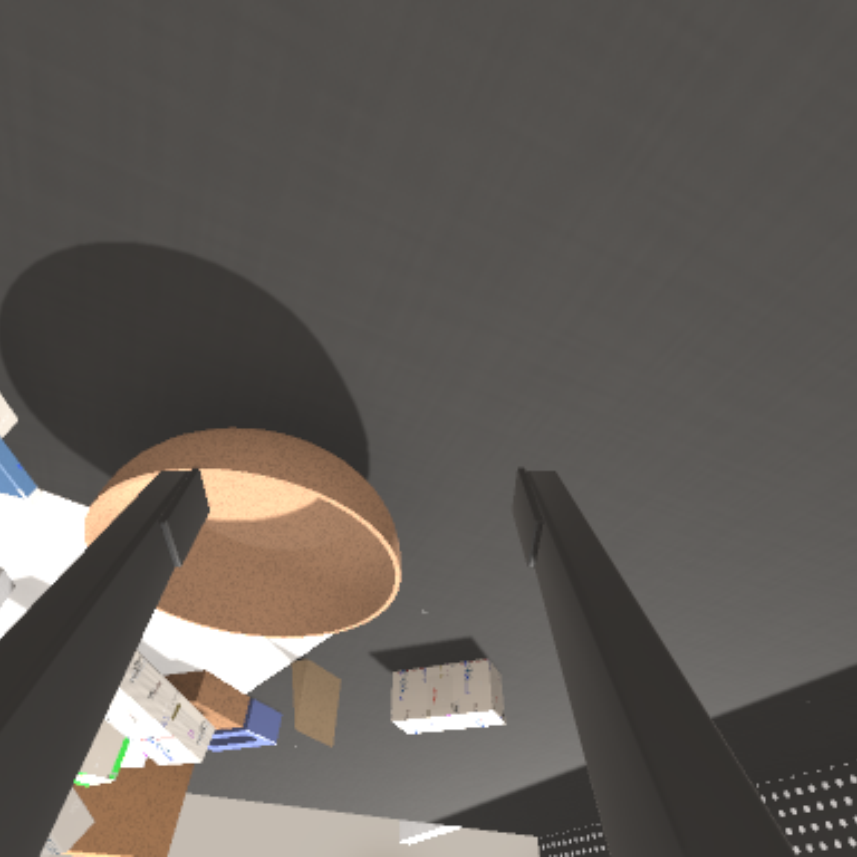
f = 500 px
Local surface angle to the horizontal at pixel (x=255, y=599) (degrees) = 70°
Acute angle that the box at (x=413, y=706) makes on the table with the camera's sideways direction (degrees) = 22°
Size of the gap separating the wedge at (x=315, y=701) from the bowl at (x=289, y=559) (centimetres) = 14.2 cm
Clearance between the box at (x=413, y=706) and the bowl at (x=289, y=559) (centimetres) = 16.4 cm
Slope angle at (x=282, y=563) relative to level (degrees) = 43°
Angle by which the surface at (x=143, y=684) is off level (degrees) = 90°
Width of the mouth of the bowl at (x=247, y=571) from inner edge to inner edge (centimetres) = 13.0 cm
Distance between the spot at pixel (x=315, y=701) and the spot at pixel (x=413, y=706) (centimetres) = 7.7 cm
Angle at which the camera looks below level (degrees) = 47°
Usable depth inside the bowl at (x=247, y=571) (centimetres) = 4.0 cm
